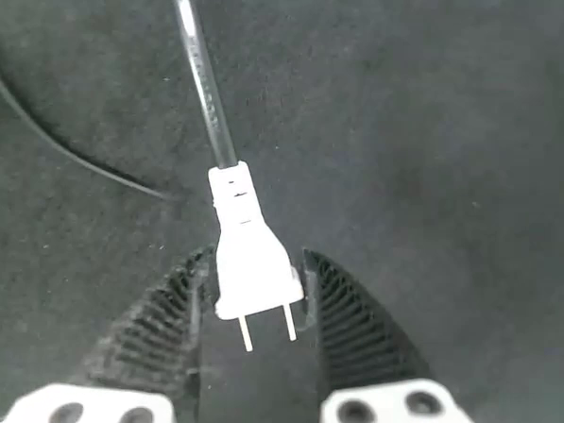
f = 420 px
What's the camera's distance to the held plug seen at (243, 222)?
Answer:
12.2 cm
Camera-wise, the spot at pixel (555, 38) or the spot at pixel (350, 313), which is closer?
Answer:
the spot at pixel (350, 313)
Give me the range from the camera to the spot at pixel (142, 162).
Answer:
21.4 cm
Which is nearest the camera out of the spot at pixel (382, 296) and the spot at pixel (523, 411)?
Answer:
the spot at pixel (382, 296)
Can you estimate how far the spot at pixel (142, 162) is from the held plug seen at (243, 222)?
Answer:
11.2 cm
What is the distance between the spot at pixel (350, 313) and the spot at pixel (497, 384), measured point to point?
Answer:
23.6 cm
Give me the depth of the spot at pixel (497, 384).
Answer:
27.8 cm
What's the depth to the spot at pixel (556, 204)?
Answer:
23.7 cm
